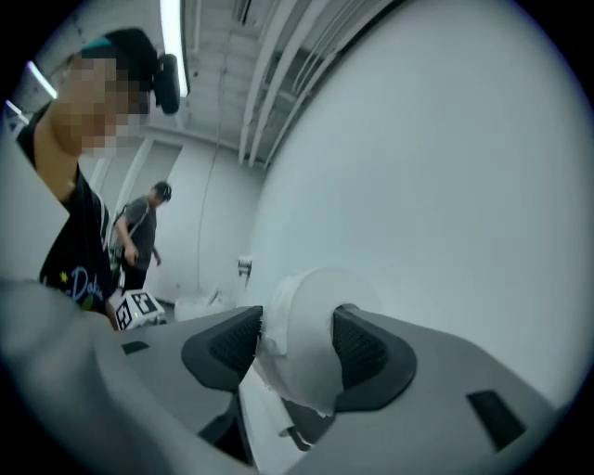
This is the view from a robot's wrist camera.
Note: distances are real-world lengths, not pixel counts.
Operator: What is the distance between the spot at (279, 177) and the spot at (184, 289), measured point to point?
Robot: 208.5 cm
Operator: What's the camera's distance to the spot at (184, 289)?
Robot: 167.0 cm
Operator: From where the camera sits, does the spot at (279, 177) lie nearer than the spot at (336, 181)? Reply YES or NO.
Robot: NO
Operator: What's the camera-distance offset of the spot at (240, 252) beyond the spot at (306, 338)?
Robot: 195.2 cm
Operator: How far is the spot at (428, 231) from me, looking through this camera?
Robot: 12.2 cm
Operator: Checking: how far is the spot at (264, 172) from the spot at (336, 181)?
Robot: 225.6 cm
